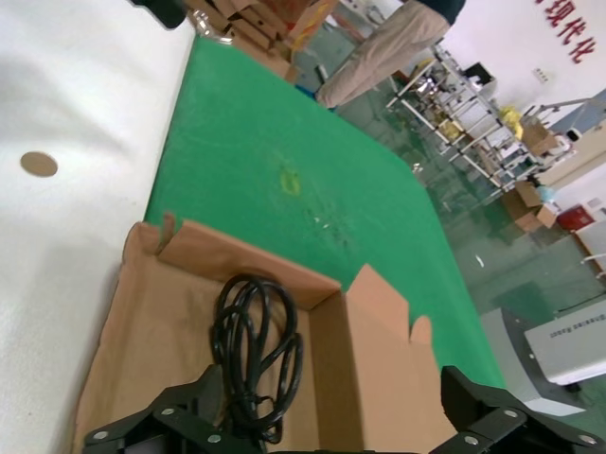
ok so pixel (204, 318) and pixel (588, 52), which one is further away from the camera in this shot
pixel (588, 52)

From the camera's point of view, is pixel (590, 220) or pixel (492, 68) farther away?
pixel (590, 220)

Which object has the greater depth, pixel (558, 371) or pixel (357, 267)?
pixel (558, 371)

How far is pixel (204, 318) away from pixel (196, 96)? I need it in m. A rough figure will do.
0.3

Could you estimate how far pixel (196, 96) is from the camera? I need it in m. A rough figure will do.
0.5

